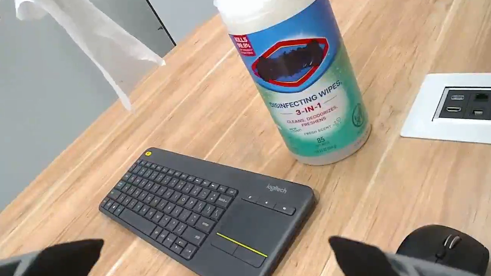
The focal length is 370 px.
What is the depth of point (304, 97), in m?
0.383
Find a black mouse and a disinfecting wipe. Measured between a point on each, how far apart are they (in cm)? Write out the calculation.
Black mouse: at (436, 243), depth ≈ 27.0 cm
Disinfecting wipe: at (279, 19), depth ≈ 33.6 cm
Offset across the image ≈ 22.1 cm
Depth offset = 33.6 - 27.0 = 6.6 cm
Straight-line distance = √(offset across the image² + depth offset²) = √(22.1² + 6.6²) = 23.1 cm
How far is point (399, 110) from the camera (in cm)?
44.6
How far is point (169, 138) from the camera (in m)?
0.688
